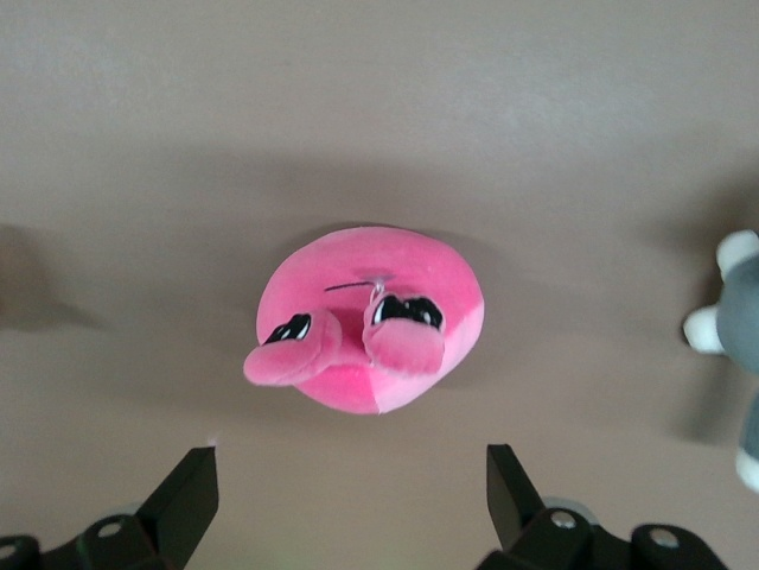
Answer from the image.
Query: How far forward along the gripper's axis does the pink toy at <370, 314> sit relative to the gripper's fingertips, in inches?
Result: 4.6 inches forward.
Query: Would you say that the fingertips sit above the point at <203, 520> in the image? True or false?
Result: True.
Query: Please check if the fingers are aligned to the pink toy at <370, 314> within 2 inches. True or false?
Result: True.
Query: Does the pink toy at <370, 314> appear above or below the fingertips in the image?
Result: Above.
